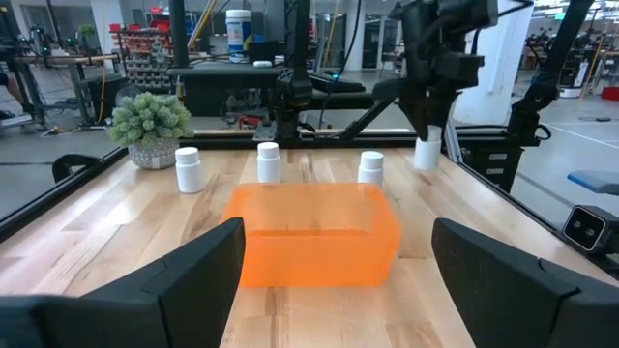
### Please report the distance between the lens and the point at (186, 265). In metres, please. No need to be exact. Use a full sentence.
The point at (186, 265) is at a depth of 0.07 m.

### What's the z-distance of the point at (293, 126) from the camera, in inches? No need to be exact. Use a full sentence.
The point at (293, 126) lies at roughly 30 in from the camera.

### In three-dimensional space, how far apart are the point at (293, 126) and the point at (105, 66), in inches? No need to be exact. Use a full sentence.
The point at (293, 126) and the point at (105, 66) are 137 in apart.

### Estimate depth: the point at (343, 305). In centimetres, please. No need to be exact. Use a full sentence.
The range from the camera to the point at (343, 305) is 33 cm.

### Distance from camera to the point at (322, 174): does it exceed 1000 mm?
no

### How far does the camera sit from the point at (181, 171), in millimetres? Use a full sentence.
The range from the camera to the point at (181, 171) is 543 mm.

